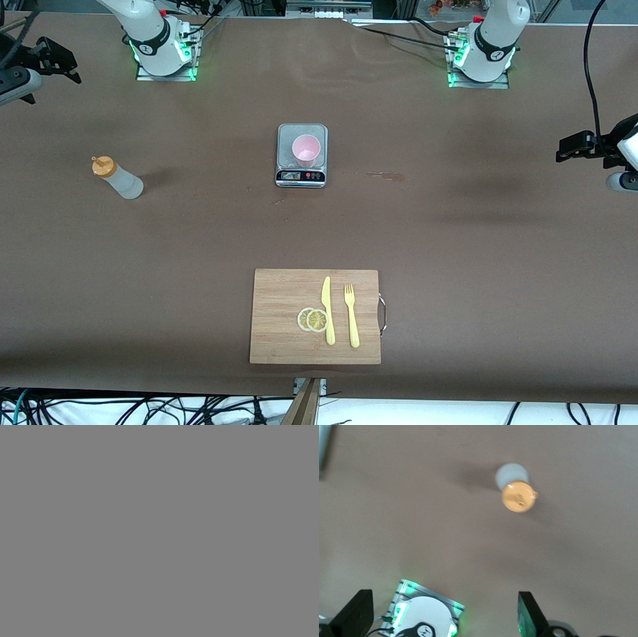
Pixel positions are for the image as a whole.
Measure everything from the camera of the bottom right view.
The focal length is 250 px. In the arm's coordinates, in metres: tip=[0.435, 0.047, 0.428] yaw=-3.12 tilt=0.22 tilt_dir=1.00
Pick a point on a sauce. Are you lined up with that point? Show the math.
Sauce: at (516, 489)
Spot straight below the gripper: (480, 478)
Gap right in the image ≈ 0.069 m
Gap up in the image ≈ 0.011 m (measured parallel to the ground, though from here the point appears below the landing spot)
Image right, in the arm's axes = (cos(yaw), sin(yaw)) = (cos(-3.12), sin(-3.12)) = (-1.000, -0.022)
Image up, in the arm's axes = (-sin(yaw), cos(yaw)) = (0.022, -1.000)
Move = gap right × image right + gap up × image up = 0.069 × (-1.000, -0.022) + 0.011 × (0.022, -1.000) = (-0.069, -0.013) m
Goal = tip + move = (0.435, 0.047) + (-0.069, -0.013) = (0.366, 0.034) m
Length of the move = √((-0.069)² + (-0.013)²) = 0.070 m
Lined up (within 0.02 m)? 0.070 ≥ 0.02, so no
